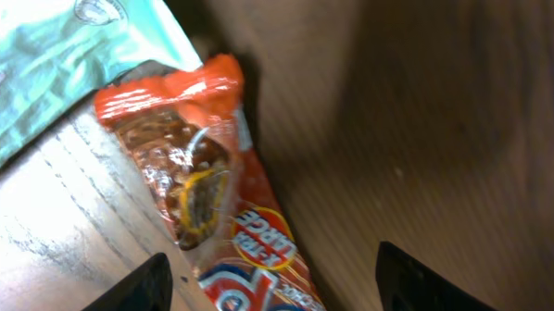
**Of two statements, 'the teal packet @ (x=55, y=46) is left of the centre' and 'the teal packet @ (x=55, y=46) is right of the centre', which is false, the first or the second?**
the second

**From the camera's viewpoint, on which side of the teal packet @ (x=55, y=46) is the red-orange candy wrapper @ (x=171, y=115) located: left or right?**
right

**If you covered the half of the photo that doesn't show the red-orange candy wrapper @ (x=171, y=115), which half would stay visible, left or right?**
left

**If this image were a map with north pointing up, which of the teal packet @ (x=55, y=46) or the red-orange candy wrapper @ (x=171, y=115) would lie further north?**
the teal packet

